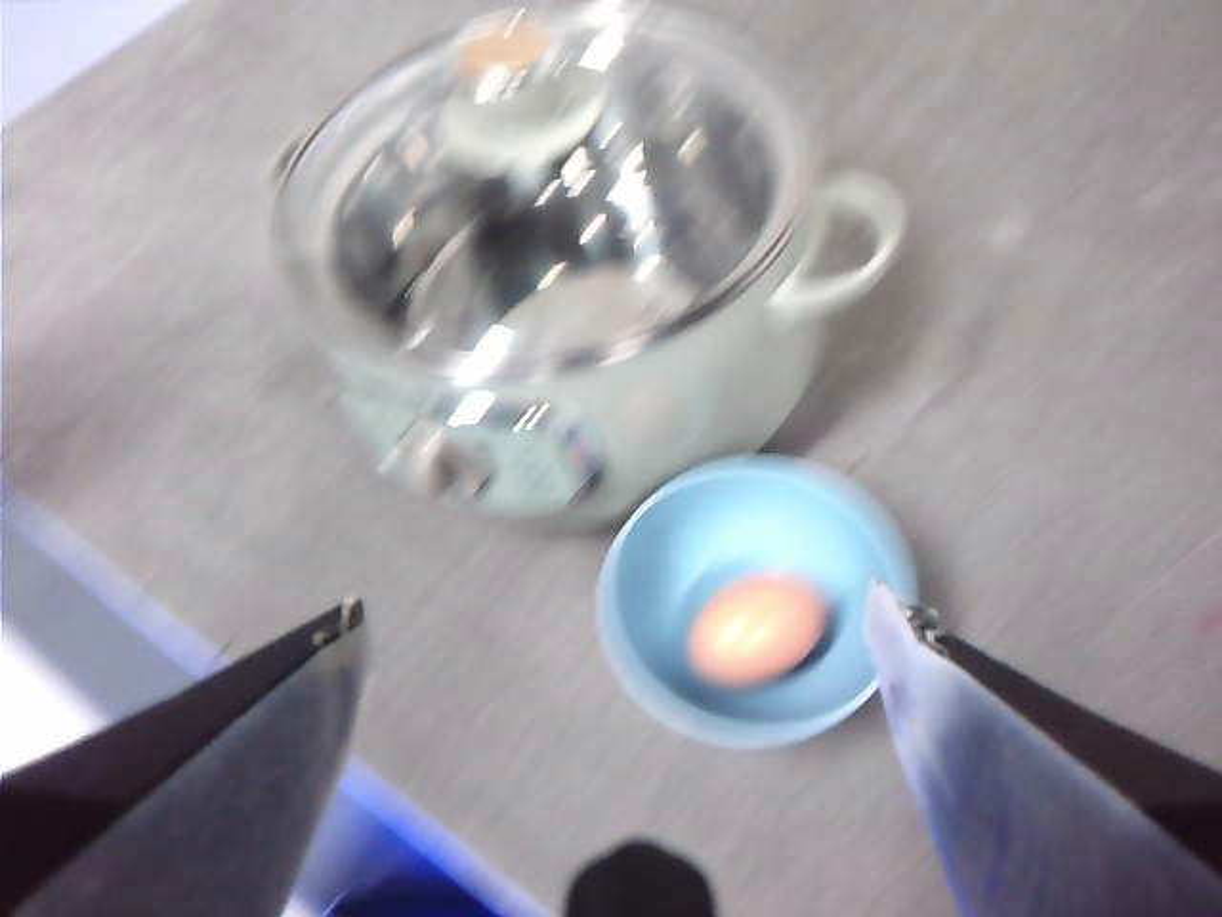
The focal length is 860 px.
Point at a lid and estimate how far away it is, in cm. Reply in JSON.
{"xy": [472, 209], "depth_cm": 44.5}
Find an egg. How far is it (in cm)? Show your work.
Location: (760, 621)
Edge pixels: (706, 679), (805, 581)
Apparent size = √((805 - 706)² + (679 - 581)²) = 139 px
Physical size ≈ 5.8 cm
Distance from the camera = focal length × physical size / apparent size = 860 × 5.8 / 139 = 35.9 cm
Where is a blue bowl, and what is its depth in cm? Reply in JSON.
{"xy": [736, 516], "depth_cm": 39.0}
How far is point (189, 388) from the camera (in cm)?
52.7
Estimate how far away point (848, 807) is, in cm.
34.6
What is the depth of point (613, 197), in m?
0.458
